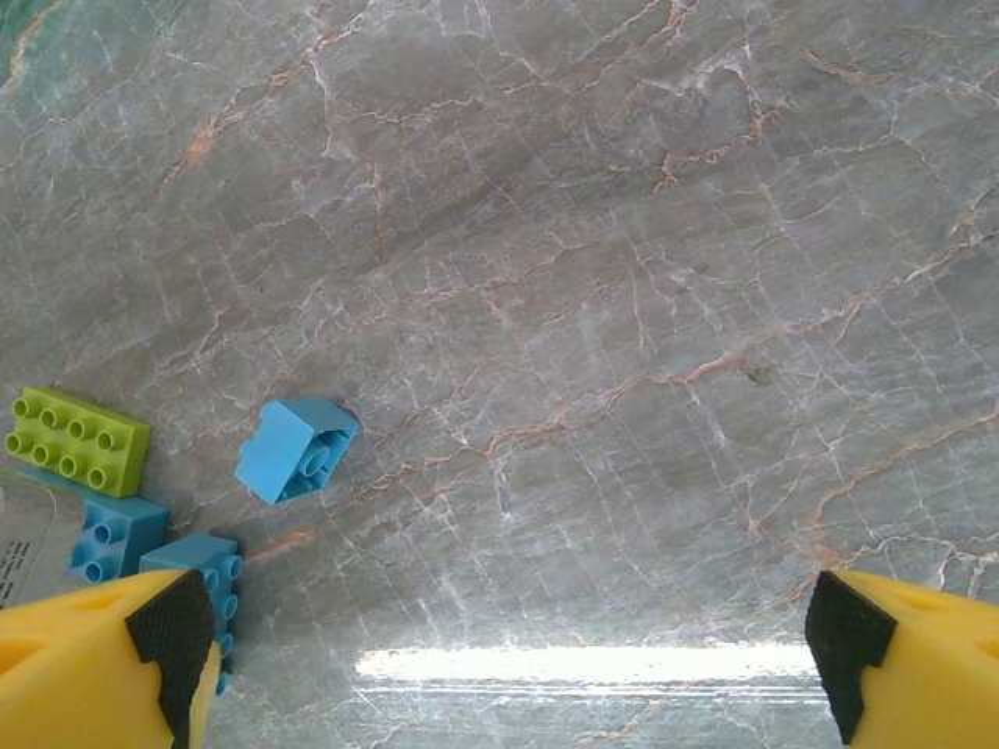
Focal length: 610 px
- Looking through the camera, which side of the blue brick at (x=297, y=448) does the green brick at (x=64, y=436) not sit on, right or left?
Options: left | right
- right
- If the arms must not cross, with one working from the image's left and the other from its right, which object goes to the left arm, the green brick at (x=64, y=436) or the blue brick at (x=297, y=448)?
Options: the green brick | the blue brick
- the green brick
